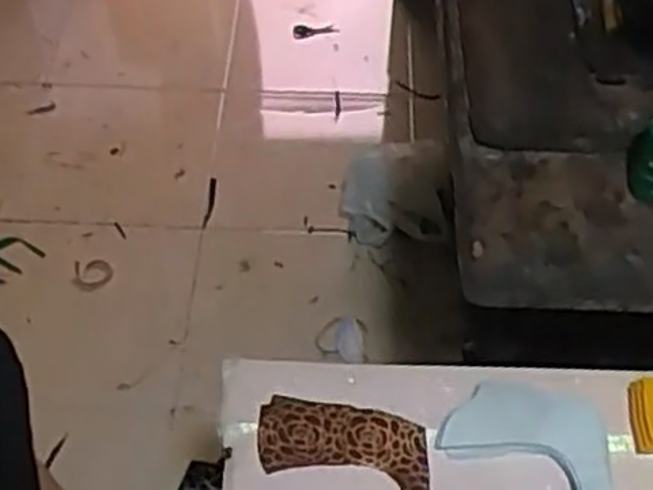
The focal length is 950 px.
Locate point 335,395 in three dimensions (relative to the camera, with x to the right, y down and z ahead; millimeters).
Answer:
(7, 113, 712)

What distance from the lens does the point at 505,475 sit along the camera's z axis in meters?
0.672

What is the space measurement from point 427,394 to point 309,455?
0.100 m

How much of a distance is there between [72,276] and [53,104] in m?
0.554

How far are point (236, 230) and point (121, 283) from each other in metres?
0.245

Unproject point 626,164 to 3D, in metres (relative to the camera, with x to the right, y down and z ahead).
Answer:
(0.275, -0.074, 0.875)

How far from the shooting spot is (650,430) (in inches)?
27.33

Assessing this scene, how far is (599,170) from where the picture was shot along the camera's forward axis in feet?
2.938

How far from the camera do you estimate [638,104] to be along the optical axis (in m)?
0.922

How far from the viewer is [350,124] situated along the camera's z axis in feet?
7.161

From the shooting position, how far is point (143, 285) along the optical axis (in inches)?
73.01

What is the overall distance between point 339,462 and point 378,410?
0.049 meters

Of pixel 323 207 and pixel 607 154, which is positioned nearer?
pixel 607 154

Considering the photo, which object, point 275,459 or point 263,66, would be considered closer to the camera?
point 275,459

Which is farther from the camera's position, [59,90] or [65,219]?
[59,90]

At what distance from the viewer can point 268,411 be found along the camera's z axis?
707mm

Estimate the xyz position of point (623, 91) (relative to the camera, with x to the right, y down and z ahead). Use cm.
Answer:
(29.2, -15.0, 94.0)

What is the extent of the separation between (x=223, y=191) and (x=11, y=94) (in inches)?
23.18

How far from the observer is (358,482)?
26.69 inches

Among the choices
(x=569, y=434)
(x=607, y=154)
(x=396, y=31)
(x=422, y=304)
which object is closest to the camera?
(x=569, y=434)

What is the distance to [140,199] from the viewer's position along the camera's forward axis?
196.0 centimetres

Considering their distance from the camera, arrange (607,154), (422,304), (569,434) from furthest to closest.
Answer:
1. (422,304)
2. (607,154)
3. (569,434)

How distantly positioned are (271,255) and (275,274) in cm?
5.1
